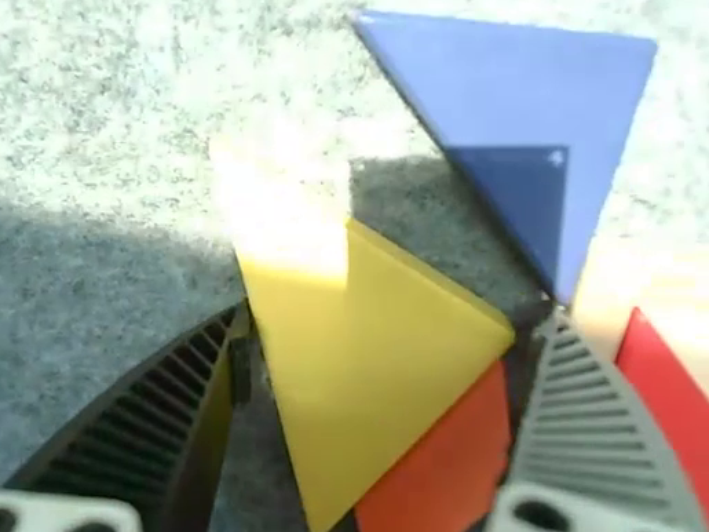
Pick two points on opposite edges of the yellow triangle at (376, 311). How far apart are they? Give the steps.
Actual size ~ 4.0 cm
Edge pixels: (264, 342), (462, 288)
Size in the image = sqrt((462 - 264)**2 + (342 - 288)**2) = 205 px
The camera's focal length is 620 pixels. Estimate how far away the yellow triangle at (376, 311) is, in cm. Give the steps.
Depth = focal length * actual size / size in the image = 620 * 4.0 / 205 = 12.1 cm
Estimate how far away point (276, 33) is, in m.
0.10
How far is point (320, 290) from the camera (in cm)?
11.8
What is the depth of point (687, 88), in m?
0.11
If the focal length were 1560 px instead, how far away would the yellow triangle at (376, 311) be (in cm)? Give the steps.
Depth = focal length * actual size / size in the image = 1560 * 4.0 / 205 = 30.4 cm
